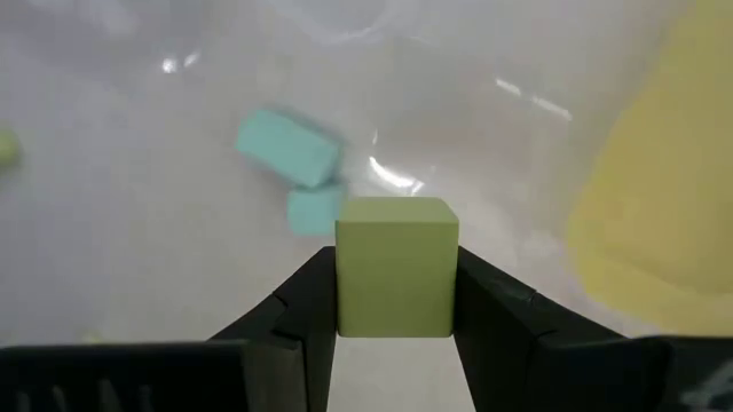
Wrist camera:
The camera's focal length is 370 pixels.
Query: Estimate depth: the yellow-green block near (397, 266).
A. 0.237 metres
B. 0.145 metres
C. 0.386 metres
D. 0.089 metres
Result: D.
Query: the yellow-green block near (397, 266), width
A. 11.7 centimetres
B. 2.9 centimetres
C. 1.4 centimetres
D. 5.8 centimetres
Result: B.
